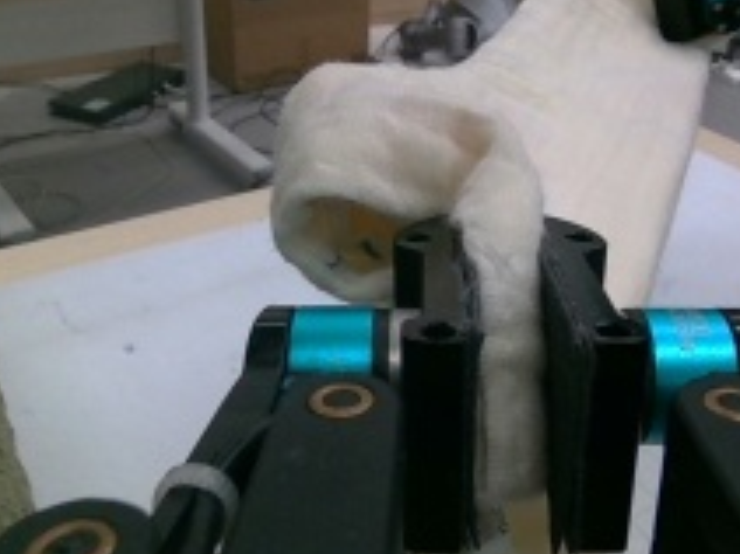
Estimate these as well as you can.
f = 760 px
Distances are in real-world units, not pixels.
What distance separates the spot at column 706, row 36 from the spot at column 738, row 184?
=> The distance is about 35.9 centimeters.
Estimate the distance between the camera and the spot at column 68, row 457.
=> The depth is 35.1 centimeters.
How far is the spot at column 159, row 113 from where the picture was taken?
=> I'd say 235.1 centimeters.
